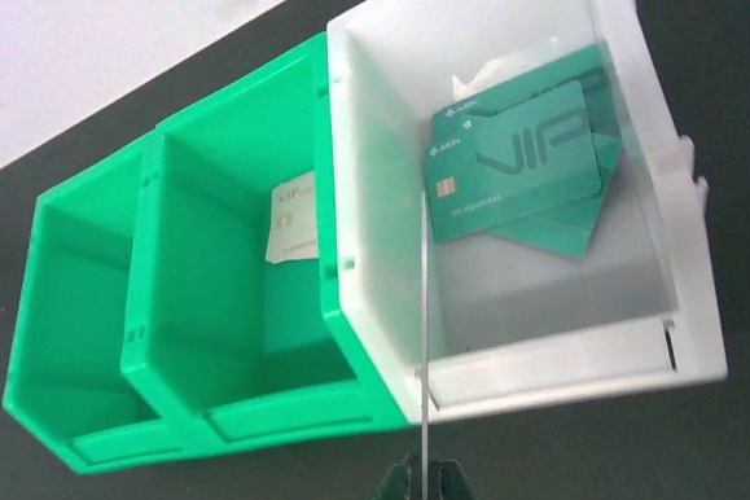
Prompt: What's the real length of the teal card at (520, 162), longest dimension (cm)? Answer in JSON.
Response: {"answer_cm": 8.4}

Prompt: For this image, determine the depth of the teal card at (520, 162). Answer in cm. Answer in JSON.
Response: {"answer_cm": 23.9}

Prompt: Where along the depth axis is the white bin at (536, 327), counting from the camera (cm)? Answer in JSON.
Response: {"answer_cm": 22.9}

